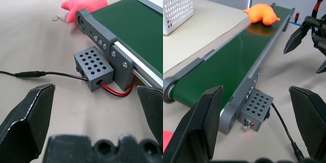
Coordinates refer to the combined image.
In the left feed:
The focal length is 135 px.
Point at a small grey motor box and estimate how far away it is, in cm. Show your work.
Pixel: (93, 69)
Edges: (82, 75), (105, 59)
Size in the image = √((105 - 82)² + (75 - 59)²) = 28 px
Actual size ≈ 4.3 cm
Distance = focal length × actual size / size in the image = 135 × 4.3 / 28 = 20.7 cm
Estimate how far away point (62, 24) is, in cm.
31.2
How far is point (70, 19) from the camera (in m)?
0.271
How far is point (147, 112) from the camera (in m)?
0.090
